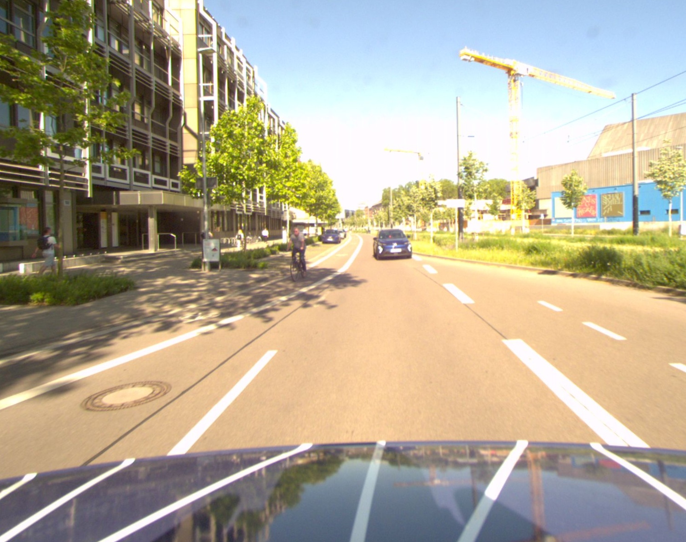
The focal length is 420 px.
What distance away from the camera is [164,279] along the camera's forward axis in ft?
50.5

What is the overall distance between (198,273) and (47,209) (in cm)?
891

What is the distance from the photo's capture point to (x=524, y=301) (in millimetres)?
8903

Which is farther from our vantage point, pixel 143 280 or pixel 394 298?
pixel 143 280

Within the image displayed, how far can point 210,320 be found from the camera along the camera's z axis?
29.5ft

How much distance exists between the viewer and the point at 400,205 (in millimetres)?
55066

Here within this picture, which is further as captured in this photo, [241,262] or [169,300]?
[241,262]

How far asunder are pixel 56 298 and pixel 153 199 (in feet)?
45.1

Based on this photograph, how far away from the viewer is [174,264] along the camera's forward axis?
68.5ft

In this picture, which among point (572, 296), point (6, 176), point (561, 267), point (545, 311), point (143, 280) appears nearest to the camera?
point (545, 311)

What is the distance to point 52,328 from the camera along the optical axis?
337 inches

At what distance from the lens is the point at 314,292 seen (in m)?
12.0

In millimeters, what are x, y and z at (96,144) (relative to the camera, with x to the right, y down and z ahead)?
(-6465, -3413, 11538)

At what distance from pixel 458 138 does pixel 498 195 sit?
3034 cm

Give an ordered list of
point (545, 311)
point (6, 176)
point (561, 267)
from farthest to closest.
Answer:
point (6, 176)
point (561, 267)
point (545, 311)

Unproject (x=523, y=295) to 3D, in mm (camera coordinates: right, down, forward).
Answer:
(4293, 571, 9594)

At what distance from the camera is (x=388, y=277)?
14.2 metres

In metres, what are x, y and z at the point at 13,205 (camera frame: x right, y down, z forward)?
(-12.68, -2.63, 17.45)

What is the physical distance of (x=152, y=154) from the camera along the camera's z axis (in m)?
32.8

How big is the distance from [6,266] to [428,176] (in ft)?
90.1

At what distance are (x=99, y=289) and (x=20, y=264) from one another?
366 inches

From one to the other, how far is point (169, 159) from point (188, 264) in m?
15.6

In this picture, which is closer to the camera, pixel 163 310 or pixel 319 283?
pixel 163 310
